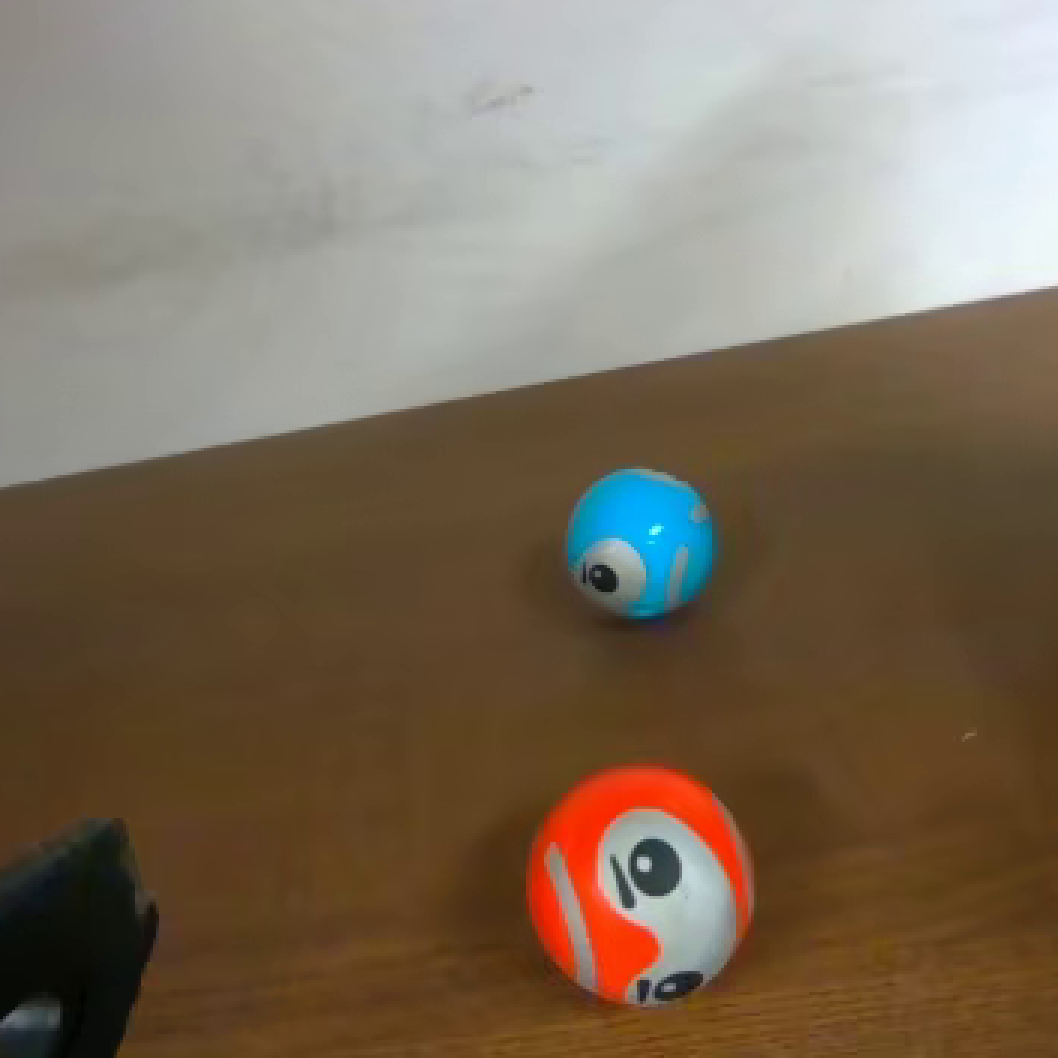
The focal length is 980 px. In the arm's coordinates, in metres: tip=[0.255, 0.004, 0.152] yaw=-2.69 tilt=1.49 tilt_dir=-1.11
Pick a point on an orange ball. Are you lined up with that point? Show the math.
Orange ball: at (638, 882)
Spot straight below the gripper: below the image
Offset right in the image ~ -0.014 m
Offset up in the image ~ 0.085 m
Image right, in the arm's axes = (cos(yaw), sin(yaw)) = (cos(-2.69), sin(-2.69)) = (-0.900, -0.436)
Image up, in the arm's axes = (-sin(yaw), cos(yaw)) = (0.436, -0.900)
Move = offset right * image right + offset up * image up = -0.014 * (-0.900, -0.436) + 0.085 * (0.436, -0.900) = (0.050, -0.070) m
New position = tip + move = (0.255, 0.004) + (0.050, -0.070) = (0.305, -0.066) m
Distance to move = sqrt(0.050**2 + (-0.070)**2) = 0.086 m
Lined up (within 0.02 m)? 0.086 >= 0.02, so no
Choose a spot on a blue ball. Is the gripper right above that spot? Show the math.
Blue ball: at (638, 548)
Spot straight below the gripper: below the image
Offset right in the image ~ -0.014 m
Offset up in the image ~ 0.242 m
Image right, in the arm's axes = (cos(yaw), sin(yaw)) = (cos(-2.69), sin(-2.69)) = (-0.900, -0.436)
Image up, in the arm's axes = (-sin(yaw), cos(yaw)) = (0.436, -0.900)
Move = offset right * image right + offset up * image up = -0.014 * (-0.900, -0.436) + 0.242 * (0.436, -0.900) = (0.118, -0.212) m
New position = tip + move = (0.255, 0.004) + (0.118, -0.212) = (0.373, -0.208) m
Distance to move = sqrt(0.118**2 + (-0.212)**2) = 0.243 m
Lined up (within 0.02 m)? 0.243 >= 0.02, so no
